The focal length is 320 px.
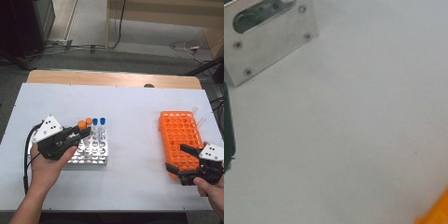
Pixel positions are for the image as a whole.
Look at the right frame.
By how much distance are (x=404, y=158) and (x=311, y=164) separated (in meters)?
0.07

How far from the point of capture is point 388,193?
206mm

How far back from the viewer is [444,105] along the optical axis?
24.8 centimetres

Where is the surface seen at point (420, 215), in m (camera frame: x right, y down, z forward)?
(0.051, 0.063, 0.194)

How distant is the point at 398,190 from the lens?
0.21 meters

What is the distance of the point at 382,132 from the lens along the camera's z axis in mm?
239

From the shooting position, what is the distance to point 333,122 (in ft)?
0.82

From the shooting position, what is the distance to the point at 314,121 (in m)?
0.25

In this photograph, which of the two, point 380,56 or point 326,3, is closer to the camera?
point 380,56

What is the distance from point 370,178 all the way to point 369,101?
0.234 ft

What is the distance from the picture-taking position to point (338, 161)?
0.23 metres

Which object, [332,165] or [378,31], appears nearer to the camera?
[332,165]

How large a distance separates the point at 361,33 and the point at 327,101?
0.10m

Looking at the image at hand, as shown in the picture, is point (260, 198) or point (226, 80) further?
point (226, 80)

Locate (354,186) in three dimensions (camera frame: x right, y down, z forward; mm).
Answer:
(12, 49, 212)

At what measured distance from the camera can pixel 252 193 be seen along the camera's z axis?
219 millimetres

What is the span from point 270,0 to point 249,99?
0.09 m

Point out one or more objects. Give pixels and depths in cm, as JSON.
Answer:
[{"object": "metal rack", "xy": [246, 5], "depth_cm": 25.5}]
